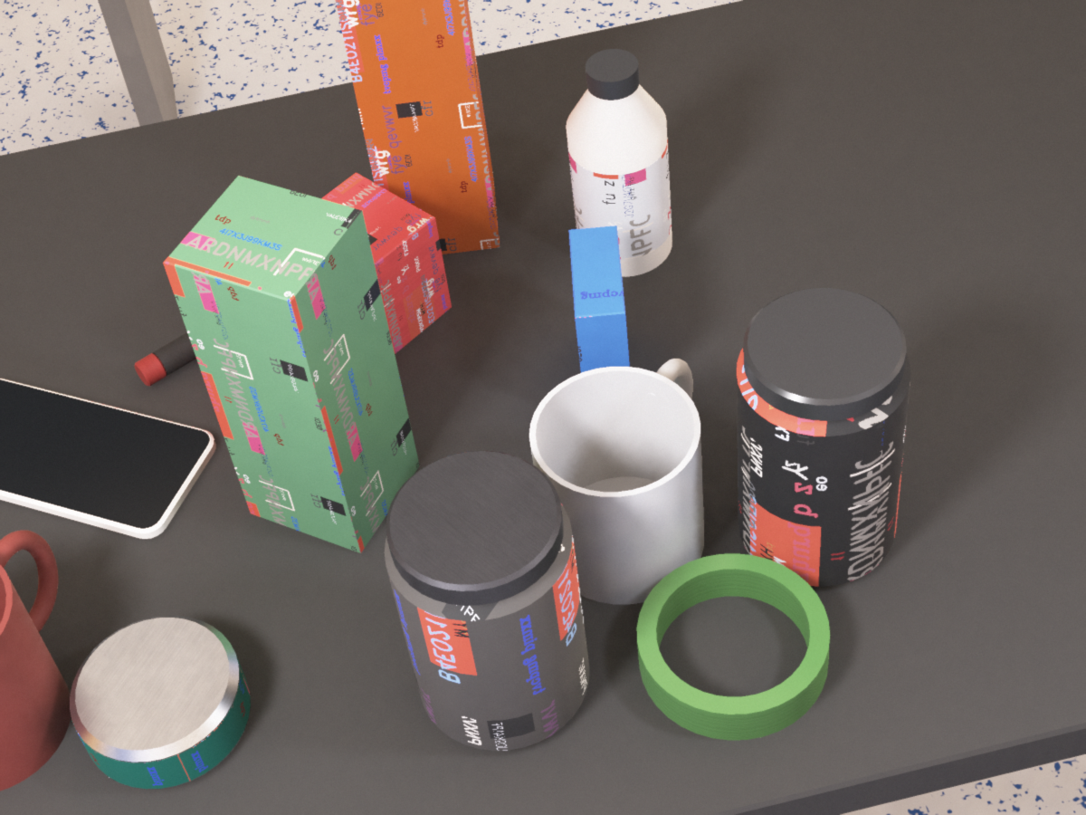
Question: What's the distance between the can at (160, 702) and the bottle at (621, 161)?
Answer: 40 cm

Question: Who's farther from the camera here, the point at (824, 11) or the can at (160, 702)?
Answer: the point at (824, 11)

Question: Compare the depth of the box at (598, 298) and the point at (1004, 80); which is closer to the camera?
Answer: the box at (598, 298)

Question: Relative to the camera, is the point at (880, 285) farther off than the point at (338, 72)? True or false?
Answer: false

